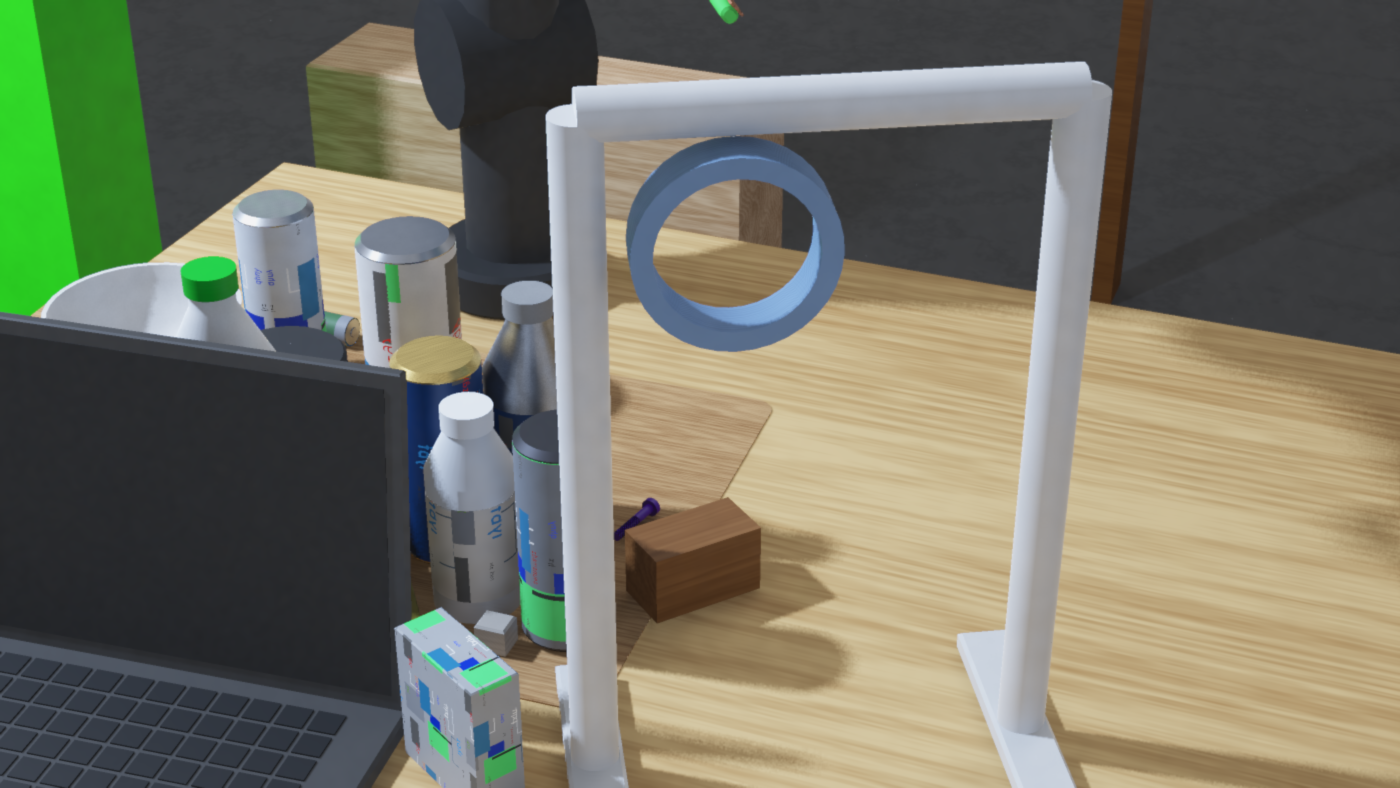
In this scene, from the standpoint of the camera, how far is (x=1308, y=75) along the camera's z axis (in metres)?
4.436

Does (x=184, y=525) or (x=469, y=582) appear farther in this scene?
(x=469, y=582)

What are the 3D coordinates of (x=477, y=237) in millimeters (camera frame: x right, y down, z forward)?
(-163, -115, 1533)

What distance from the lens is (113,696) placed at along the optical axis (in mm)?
1136

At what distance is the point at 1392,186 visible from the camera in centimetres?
395.5

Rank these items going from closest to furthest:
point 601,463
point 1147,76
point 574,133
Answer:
point 574,133 → point 601,463 → point 1147,76

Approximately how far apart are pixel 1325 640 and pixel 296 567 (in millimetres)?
582

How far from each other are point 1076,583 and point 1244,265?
255.3cm

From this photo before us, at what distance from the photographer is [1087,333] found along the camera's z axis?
1.516 meters

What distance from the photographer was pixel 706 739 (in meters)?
1.125

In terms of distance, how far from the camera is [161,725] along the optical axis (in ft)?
3.657

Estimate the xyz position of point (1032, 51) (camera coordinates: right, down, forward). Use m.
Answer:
(0.724, -0.746, 4.555)

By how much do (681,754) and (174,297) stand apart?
57.9 centimetres

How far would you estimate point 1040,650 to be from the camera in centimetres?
108.2

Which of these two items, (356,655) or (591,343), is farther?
(356,655)

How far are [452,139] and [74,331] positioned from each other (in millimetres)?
1747

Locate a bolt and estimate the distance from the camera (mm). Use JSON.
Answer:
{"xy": [646, 510], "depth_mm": 1300}

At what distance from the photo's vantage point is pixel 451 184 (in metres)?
2.847
